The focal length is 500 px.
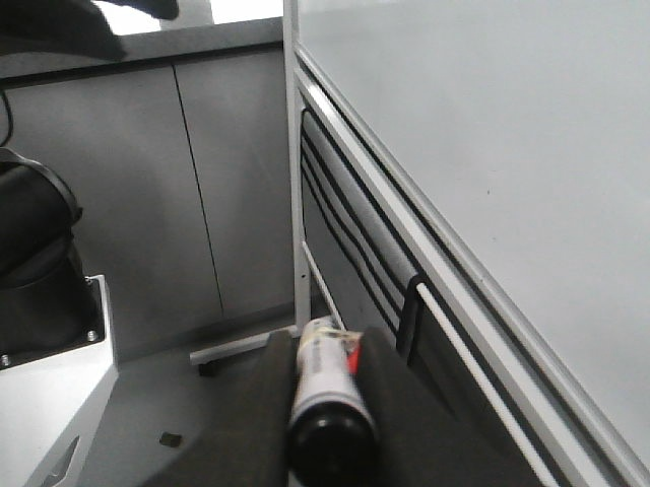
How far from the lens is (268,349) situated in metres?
0.101

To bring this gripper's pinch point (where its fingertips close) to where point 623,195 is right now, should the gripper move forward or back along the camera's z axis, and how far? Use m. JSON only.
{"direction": "forward", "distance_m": 0.139}

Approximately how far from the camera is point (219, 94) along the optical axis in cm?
83.4

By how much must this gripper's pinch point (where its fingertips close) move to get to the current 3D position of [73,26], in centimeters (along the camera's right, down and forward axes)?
(-10.2, -11.4, 8.2)

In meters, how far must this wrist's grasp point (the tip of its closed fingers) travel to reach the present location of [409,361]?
0.522

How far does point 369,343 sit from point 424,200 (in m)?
0.376

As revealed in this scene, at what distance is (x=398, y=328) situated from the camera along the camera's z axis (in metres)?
0.581

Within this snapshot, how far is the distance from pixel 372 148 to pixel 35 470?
0.420 m

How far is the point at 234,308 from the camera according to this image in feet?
3.871

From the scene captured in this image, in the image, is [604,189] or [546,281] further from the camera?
[546,281]

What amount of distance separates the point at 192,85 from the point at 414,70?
0.490 m

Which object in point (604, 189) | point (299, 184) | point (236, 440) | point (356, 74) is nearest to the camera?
point (236, 440)

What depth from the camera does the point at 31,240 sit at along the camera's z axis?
0.373 meters

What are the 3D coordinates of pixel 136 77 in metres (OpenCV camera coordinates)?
(-0.298, -0.241, 0.776)

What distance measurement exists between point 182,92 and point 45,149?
0.235 meters

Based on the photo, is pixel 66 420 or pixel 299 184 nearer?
pixel 66 420

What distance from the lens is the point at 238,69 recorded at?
81.5cm

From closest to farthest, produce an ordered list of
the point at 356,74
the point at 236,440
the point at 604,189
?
1. the point at 236,440
2. the point at 604,189
3. the point at 356,74

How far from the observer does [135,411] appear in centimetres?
117.6

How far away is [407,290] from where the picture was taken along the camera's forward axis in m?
0.536

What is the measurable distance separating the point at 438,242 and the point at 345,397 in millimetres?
419

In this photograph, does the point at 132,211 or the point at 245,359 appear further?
the point at 245,359

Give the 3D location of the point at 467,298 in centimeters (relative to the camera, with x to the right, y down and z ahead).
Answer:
(12.0, 5.7, 43.3)

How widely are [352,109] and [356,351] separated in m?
0.523

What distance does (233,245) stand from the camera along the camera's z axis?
1.050 m

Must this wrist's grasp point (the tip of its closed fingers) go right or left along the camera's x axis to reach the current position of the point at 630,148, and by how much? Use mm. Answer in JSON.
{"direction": "right", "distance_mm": 147}

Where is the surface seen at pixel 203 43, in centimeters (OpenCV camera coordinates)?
(-19.2, -29.1, 76.6)
